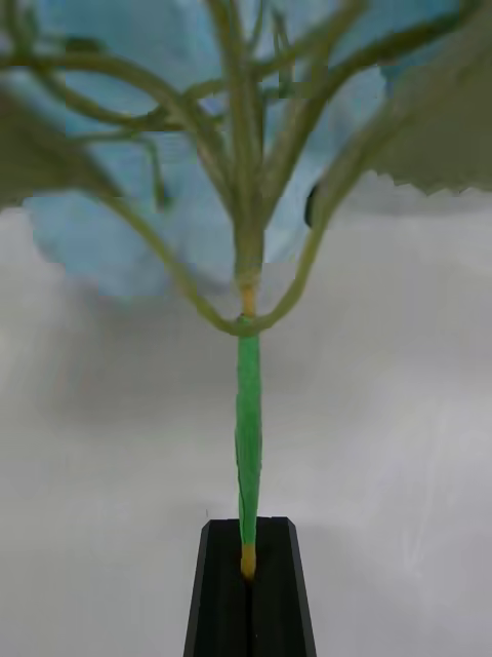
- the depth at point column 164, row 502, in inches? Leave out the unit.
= 5.2
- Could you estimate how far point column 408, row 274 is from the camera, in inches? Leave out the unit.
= 4.7
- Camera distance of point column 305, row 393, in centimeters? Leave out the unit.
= 12.5
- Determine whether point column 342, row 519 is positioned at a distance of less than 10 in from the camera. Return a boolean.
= True
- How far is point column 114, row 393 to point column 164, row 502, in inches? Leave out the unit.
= 1.6
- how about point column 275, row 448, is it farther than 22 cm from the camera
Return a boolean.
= False
